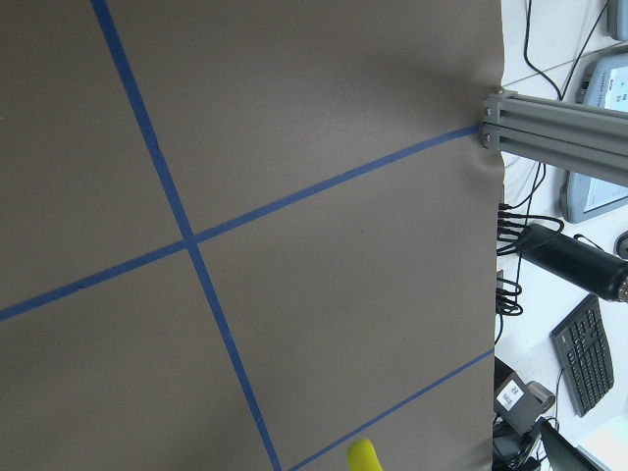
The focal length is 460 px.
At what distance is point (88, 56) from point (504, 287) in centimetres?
77.0

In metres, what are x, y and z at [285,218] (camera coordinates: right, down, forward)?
(-0.030, -0.020, 0.476)

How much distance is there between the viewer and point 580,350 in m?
1.13

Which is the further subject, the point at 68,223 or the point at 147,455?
the point at 147,455

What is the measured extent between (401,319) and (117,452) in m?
0.38

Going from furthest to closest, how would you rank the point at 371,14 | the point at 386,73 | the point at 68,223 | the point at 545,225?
the point at 545,225, the point at 386,73, the point at 371,14, the point at 68,223

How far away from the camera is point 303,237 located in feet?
1.63

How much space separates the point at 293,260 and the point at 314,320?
92 millimetres

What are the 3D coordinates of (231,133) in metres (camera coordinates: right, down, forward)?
(-0.076, -0.094, 0.415)

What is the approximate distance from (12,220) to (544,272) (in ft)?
3.01

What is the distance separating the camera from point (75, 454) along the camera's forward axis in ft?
1.53

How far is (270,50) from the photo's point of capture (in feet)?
1.32

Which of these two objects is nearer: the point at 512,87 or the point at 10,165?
the point at 10,165

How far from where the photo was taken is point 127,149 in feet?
1.25

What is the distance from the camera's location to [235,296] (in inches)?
19.12

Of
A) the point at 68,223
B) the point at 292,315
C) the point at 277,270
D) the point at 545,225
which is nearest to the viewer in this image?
the point at 68,223

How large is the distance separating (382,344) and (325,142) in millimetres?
305

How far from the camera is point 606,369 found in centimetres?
125.4

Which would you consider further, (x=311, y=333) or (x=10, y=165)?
(x=311, y=333)

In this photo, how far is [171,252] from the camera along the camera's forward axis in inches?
17.02

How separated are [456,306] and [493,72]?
0.33 m

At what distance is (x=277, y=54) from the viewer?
1.337 ft

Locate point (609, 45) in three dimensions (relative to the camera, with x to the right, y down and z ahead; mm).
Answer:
(500, -324, 765)
